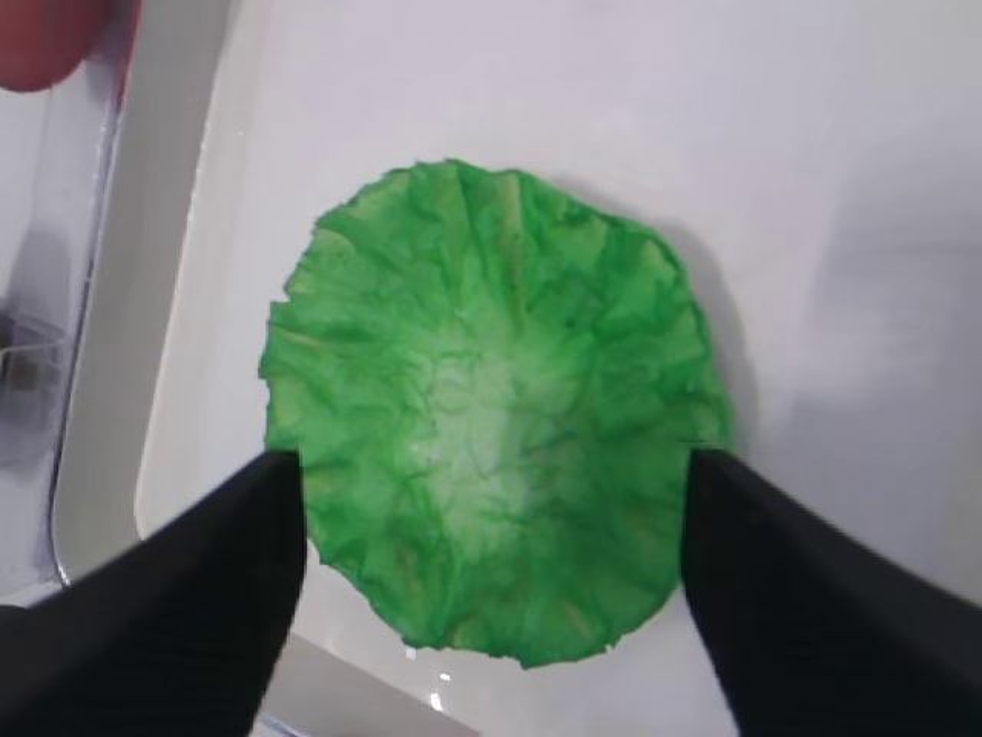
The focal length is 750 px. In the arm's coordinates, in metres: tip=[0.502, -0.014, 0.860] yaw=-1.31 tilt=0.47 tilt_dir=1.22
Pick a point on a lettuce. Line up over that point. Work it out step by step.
Lettuce: at (491, 469)
Where the gripper would land: (582, 428)
Offset right in the picture ≈ -0.023 m
Offset up in the picture ≈ -0.012 m
Picture right, in the arm's axes = (cos(yaw), sin(yaw)) = (cos(-1.31), sin(-1.31)) = (0.258, -0.966)
Picture up, in the arm's axes = (-sin(yaw), cos(yaw)) = (0.966, 0.258)
Move = offset right × picture right + offset up × picture up = -0.023 × (0.258, -0.966) + (-0.012) × (0.966, 0.258) = (-0.018, 0.019) m
Goal = tip + move = (0.502, -0.014) + (-0.018, 0.019) = (0.484, 0.005) m
Distance to move = √((-0.018)² + 0.019²) = 0.026 m
Lined up before moving (within 0.02 m)? 0.026 ≥ 0.02, so no
